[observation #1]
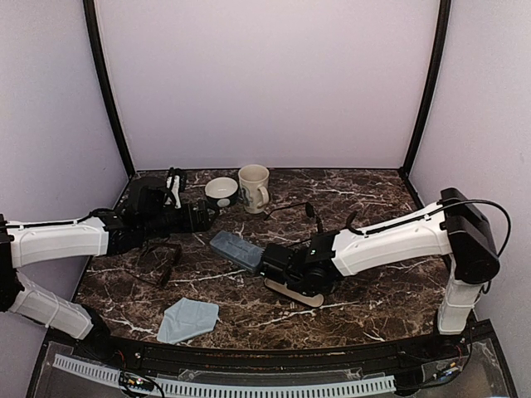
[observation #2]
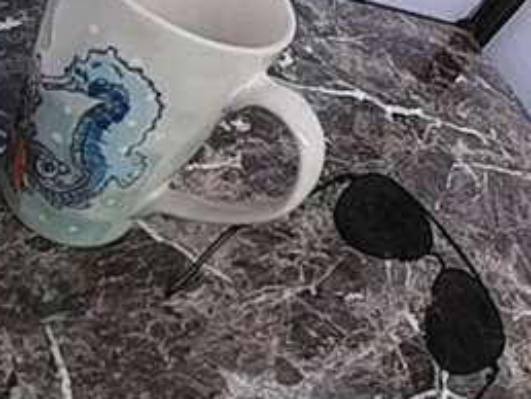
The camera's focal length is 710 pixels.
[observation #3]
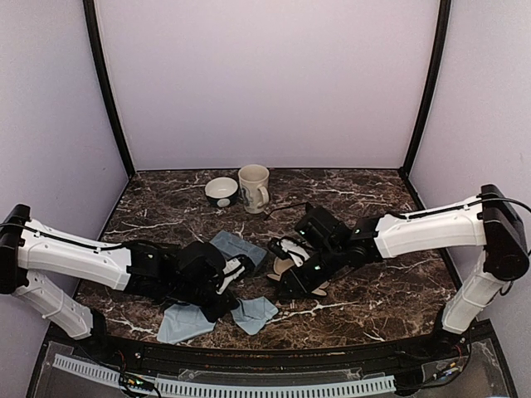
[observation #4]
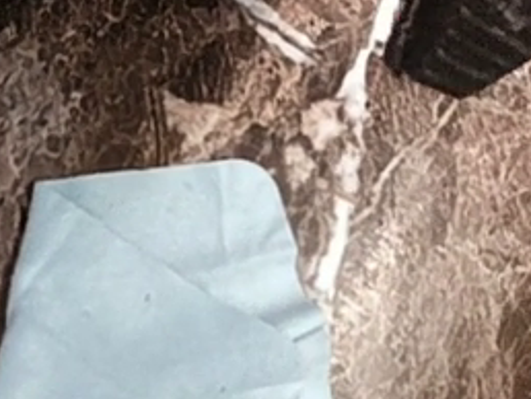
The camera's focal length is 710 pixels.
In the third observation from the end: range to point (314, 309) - 388 millimeters.
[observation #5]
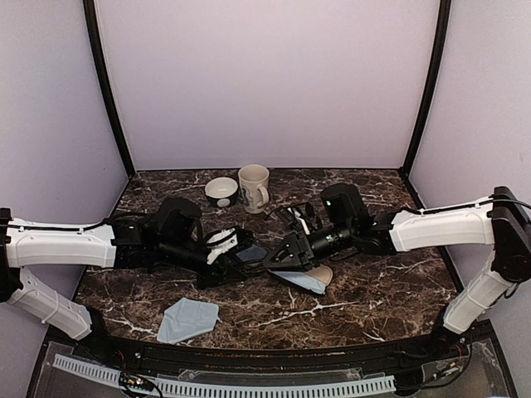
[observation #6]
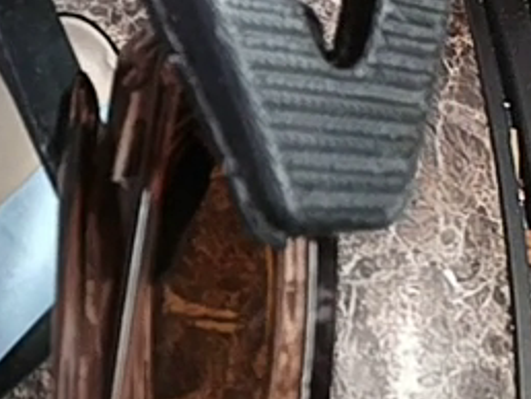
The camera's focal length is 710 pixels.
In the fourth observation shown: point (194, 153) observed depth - 169 millimeters.
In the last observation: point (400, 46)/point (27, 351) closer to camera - Point (400, 46).
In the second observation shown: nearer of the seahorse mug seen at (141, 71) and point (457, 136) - The seahorse mug seen at (141, 71).
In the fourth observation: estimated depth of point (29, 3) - 165 millimeters.
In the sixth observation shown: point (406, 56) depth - 69 millimeters.
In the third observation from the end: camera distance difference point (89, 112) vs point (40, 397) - 32 millimeters.
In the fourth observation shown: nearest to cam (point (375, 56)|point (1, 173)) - Point (1, 173).
